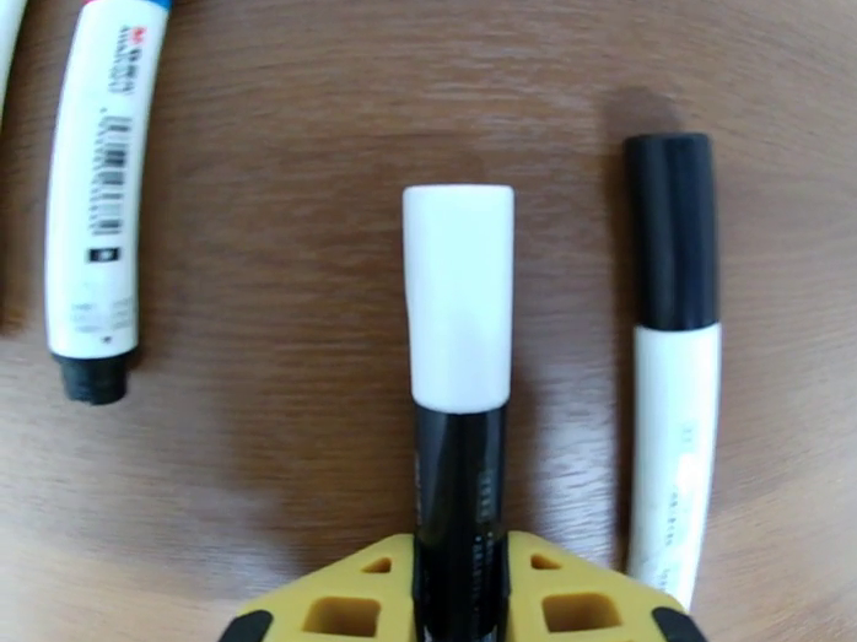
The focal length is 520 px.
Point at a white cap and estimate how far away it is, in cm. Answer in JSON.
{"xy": [458, 226], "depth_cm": 6.7}
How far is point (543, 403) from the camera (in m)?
0.089
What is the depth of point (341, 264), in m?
0.079
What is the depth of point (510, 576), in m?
0.074
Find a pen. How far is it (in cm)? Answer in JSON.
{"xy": [107, 88], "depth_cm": 5.5}
